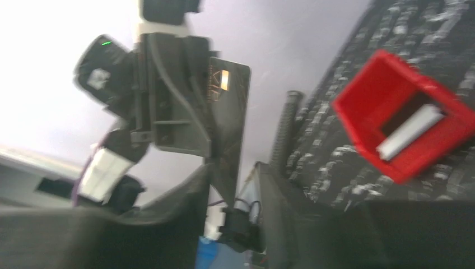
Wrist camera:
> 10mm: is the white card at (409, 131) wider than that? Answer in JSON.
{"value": true}
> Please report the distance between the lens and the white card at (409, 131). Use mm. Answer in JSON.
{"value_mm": 307}
